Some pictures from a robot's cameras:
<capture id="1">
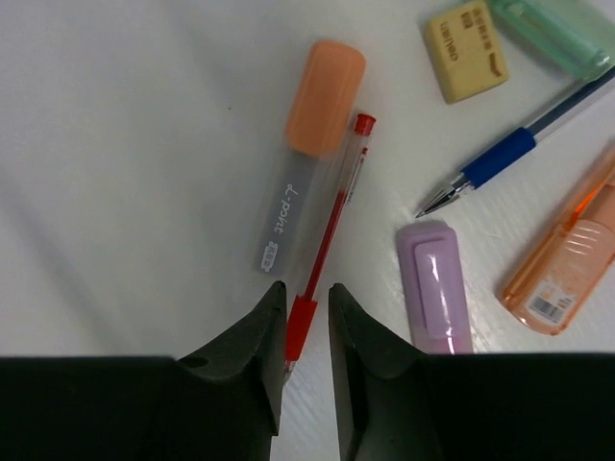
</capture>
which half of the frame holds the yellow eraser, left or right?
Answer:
right
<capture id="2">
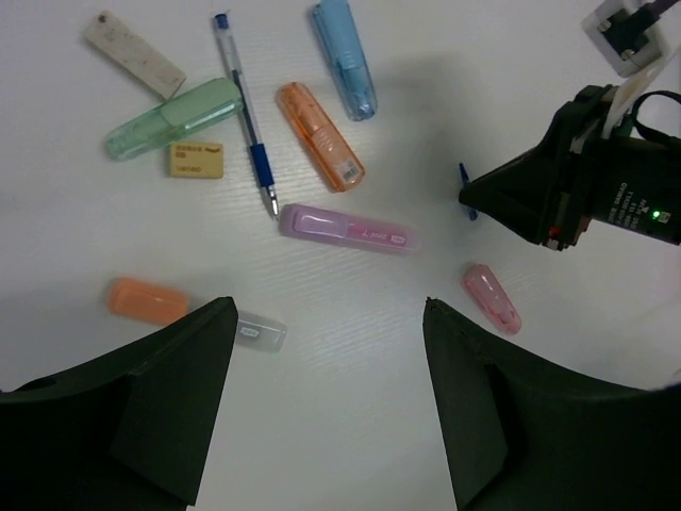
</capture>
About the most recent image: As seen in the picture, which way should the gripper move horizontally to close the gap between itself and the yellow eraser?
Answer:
left
